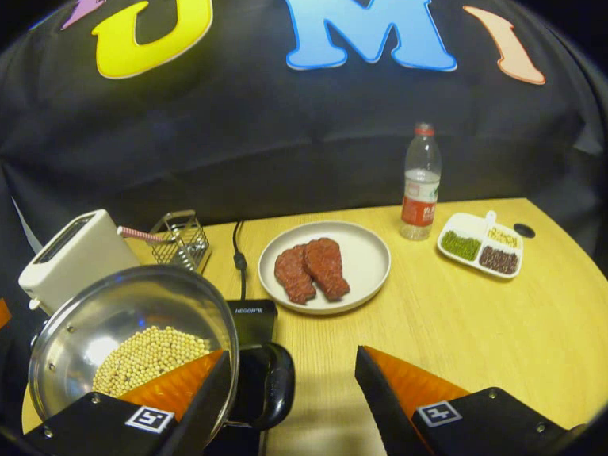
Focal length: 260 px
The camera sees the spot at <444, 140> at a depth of 452 millimeters.
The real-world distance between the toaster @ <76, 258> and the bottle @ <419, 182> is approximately 532 millimeters.
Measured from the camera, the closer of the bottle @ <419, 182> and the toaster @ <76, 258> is the toaster.
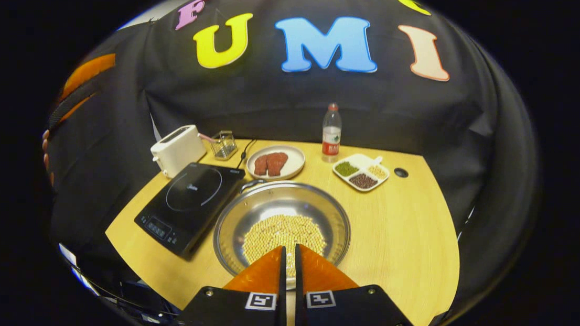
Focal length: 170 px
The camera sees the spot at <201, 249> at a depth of 312 millimeters.
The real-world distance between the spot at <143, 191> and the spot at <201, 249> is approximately 482 millimeters.
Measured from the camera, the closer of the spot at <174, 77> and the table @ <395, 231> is the table @ <395, 231>.
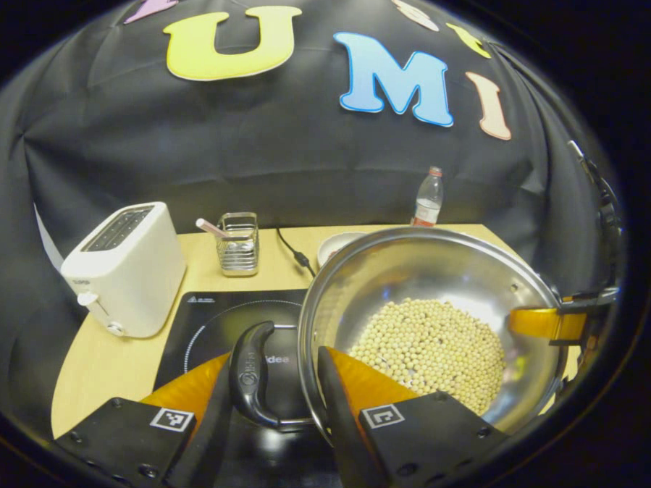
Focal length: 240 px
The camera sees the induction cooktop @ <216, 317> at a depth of 289 millimeters.
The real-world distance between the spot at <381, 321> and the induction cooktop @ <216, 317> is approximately 225 millimeters.
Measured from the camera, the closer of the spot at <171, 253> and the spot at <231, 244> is the spot at <171, 253>.
